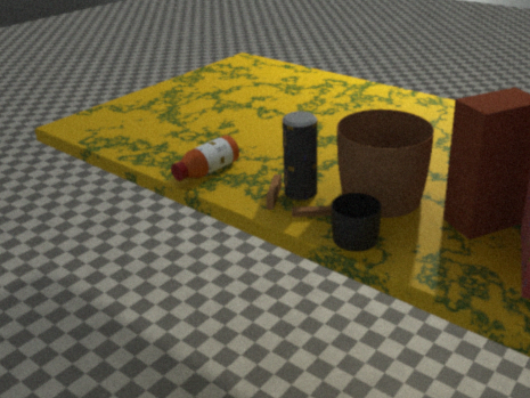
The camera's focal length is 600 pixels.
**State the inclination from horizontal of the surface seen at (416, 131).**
~88 deg

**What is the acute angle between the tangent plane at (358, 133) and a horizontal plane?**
~87 deg

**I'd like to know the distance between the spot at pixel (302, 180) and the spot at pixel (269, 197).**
~5.7 centimetres

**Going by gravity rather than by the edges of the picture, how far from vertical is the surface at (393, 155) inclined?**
~1 deg

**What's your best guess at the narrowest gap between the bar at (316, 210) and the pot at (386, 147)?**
~2.0 centimetres

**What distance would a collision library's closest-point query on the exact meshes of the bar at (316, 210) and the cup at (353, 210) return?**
~3.0 centimetres

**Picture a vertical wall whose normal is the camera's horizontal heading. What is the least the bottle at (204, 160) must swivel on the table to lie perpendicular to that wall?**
~46 deg

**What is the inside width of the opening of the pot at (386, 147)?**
~14.2 centimetres

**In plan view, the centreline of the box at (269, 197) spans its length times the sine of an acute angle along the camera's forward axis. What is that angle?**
~79 deg

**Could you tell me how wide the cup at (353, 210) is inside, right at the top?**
~6.6 centimetres

